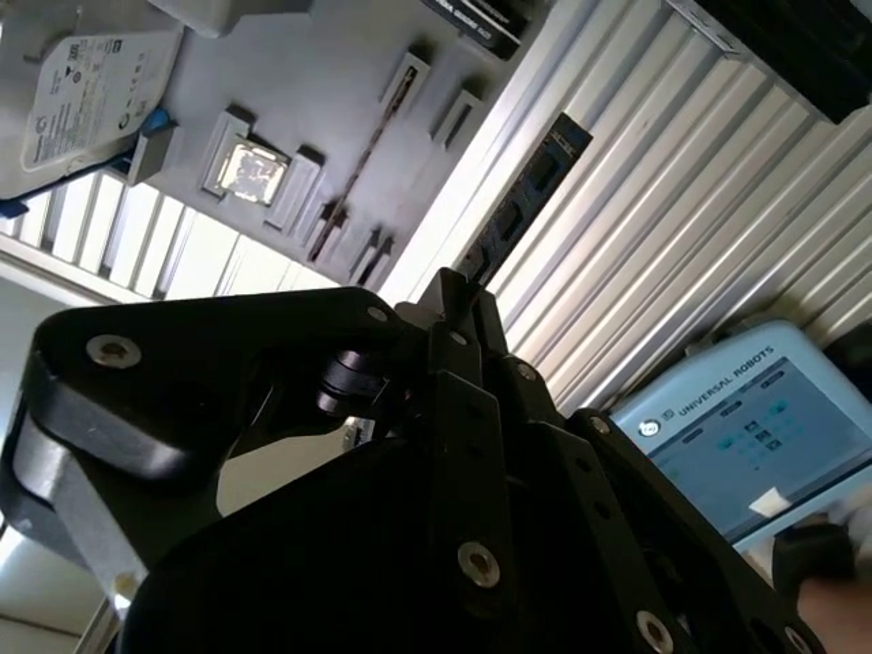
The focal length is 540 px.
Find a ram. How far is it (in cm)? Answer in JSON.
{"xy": [526, 199], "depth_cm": 13.9}
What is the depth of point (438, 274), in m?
0.153
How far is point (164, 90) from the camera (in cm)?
31.6
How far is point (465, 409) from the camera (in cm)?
9.1
